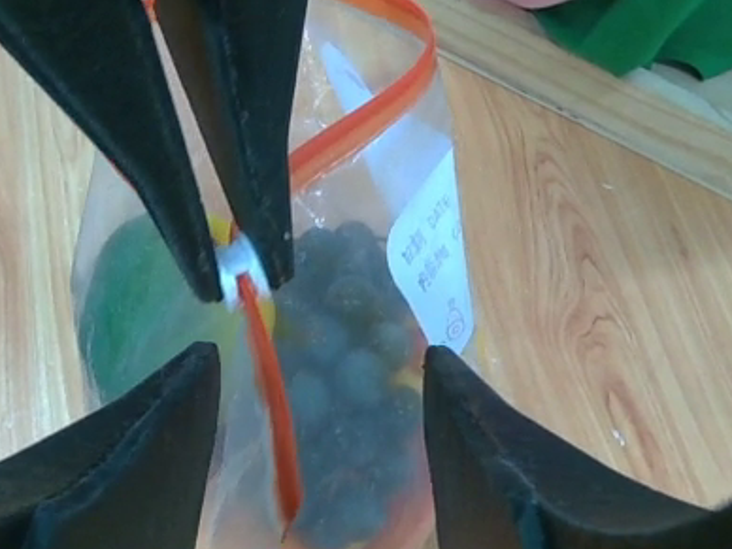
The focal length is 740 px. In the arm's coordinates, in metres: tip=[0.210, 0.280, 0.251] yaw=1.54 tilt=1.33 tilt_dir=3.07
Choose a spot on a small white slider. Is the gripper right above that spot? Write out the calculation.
Small white slider: at (240, 265)
Spot straight below the gripper: (250, 519)
Error right in the image ≈ -0.018 m
Error up in the image ≈ 0.018 m
Image right, in the arm's axes = (cos(yaw), sin(yaw)) = (cos(1.54), sin(1.54)) = (0.031, 1.000)
Image up, in the arm's axes = (-sin(yaw), cos(yaw)) = (-1.000, 0.031)
Move = error right × image right + error up × image up = -0.018 × (0.031, 1.000) + 0.018 × (-1.000, 0.031) = (-0.019, -0.017) m
Goal = tip + move = (0.210, 0.280) + (-0.019, -0.017) = (0.191, 0.263) m
Length of the move = √((-0.019)² + (-0.017)²) = 0.025 m
Lined up (within 0.02 m)? 0.025 ≥ 0.02, so no
